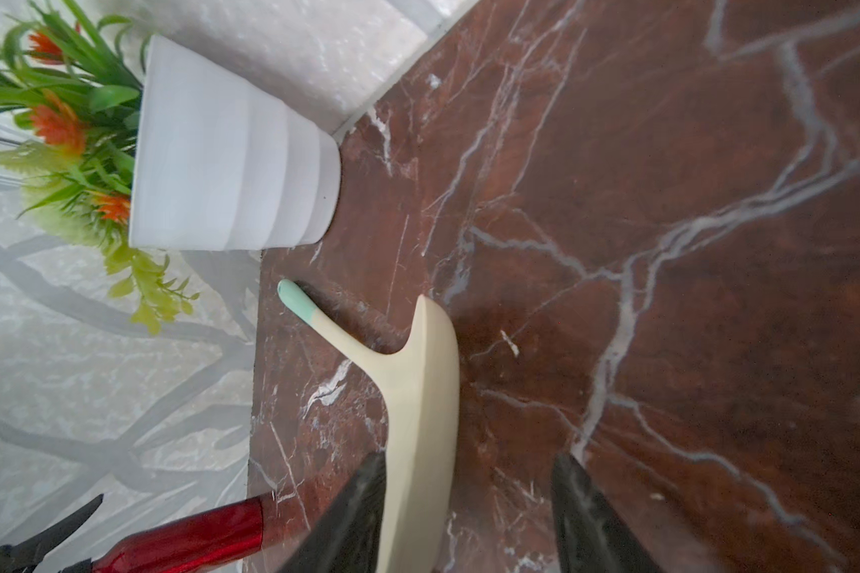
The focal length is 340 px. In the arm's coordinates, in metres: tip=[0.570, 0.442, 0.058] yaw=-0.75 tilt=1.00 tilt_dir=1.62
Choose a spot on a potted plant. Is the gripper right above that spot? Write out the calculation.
Potted plant: at (180, 160)
Where the gripper would land: (547, 440)
Offset right in the image ≈ -0.163 m
Offset up in the image ≈ 0.123 m
Image right, in the arm's axes = (cos(yaw), sin(yaw)) = (cos(-0.75), sin(-0.75)) = (0.732, -0.682)
Image up, in the arm's axes = (-sin(yaw), cos(yaw)) = (0.682, 0.732)
Move = offset right * image right + offset up * image up = -0.163 * (0.732, -0.682) + 0.123 * (0.682, 0.732) = (-0.035, 0.201) m
Goal = tip + move = (0.570, 0.442) + (-0.035, 0.201) = (0.535, 0.643) m
Length of the move = sqrt((-0.035)^2 + 0.201^2) = 0.204 m
Lined up (within 0.02 m)? 0.204 >= 0.02, so no
